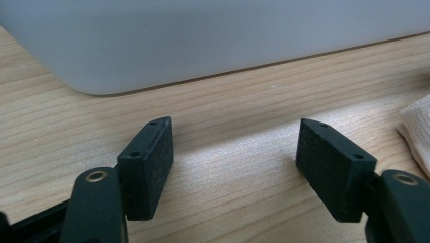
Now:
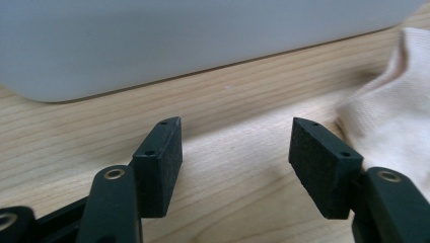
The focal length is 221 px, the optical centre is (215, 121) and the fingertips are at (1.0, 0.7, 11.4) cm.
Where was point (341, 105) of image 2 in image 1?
[406, 110]
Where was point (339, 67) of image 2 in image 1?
[397, 68]
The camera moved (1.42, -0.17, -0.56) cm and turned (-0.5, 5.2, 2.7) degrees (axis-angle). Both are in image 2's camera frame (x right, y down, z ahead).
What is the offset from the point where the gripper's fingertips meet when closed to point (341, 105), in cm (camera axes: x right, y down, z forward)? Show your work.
Same point in image 1: (406, 110)
Lens distortion: small
Without the rotation = (406, 110) rotated by (0.5, -5.2, -2.7) degrees = (373, 101)
Shift in x = 373 - 341 = 32 px
Pixels from centre = 373 - 215 = 158 px
Depth = (focal length × move right - pixels from centre × move ahead) / shift = (221 × 1.42 - 158 × (-0.56)) / 32 = (313.82 - (-88.48)) / 32 = 402.3 / 32 = 12.6 cm
Right of the camera = (x - centre x) × depth / focal length = (341 - 215) × 12.6 / 221 = 7.2 cm
Down from the camera = (y - centre y) × depth / focal length = (105 - 121) × 12.6 / 221 = -0.9 cm
Offset = (right, down, depth) - fingertips = (7.2, -0.9, 12.6) - (1.0, 0.7, 11.4) = (6.2, -1.6, 1.2) cm
Would closing now pinch that exact spot? no
